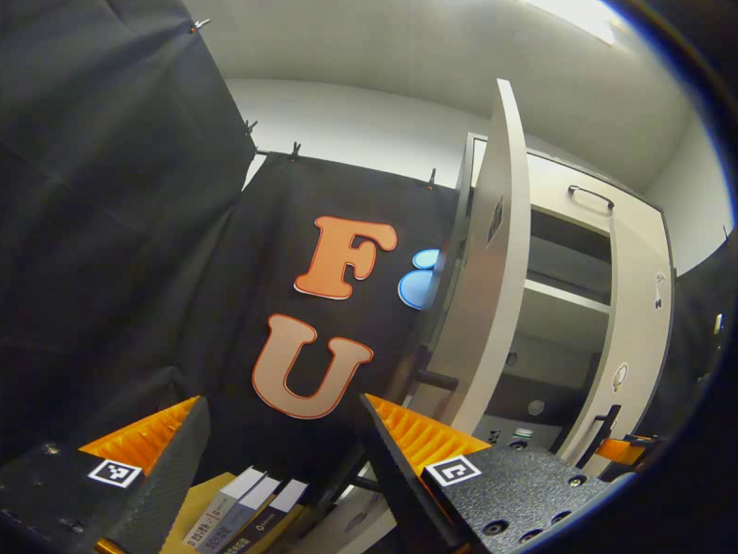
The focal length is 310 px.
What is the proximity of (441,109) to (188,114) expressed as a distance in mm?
1562

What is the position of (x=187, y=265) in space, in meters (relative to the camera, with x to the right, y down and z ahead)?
(-0.519, -0.035, 0.747)

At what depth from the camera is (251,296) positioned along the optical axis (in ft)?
2.87

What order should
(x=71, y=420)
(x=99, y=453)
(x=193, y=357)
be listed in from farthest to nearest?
(x=193, y=357) → (x=71, y=420) → (x=99, y=453)

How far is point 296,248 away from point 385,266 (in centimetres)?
28.9

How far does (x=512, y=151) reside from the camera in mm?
223

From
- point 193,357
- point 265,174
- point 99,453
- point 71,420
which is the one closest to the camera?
point 99,453

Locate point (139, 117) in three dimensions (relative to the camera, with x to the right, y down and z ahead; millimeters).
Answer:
(-495, -426, 440)

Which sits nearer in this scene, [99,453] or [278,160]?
[99,453]

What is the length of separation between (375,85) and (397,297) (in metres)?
1.80

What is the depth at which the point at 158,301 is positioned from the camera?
2.124ft

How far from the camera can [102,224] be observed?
0.43 m

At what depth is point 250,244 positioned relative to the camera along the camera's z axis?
0.91 m

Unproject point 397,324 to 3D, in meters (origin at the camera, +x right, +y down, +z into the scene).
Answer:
(0.084, 0.151, 0.842)

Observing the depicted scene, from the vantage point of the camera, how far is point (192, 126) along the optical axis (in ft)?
2.09

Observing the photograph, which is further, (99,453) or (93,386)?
(93,386)

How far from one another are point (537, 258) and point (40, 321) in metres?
1.09

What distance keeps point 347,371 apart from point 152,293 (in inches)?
22.77

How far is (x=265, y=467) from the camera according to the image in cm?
67.1

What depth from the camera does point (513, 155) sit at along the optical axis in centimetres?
22.1

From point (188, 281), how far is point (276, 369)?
38.9cm

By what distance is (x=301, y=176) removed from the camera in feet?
3.47

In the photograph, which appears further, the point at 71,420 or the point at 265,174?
the point at 265,174
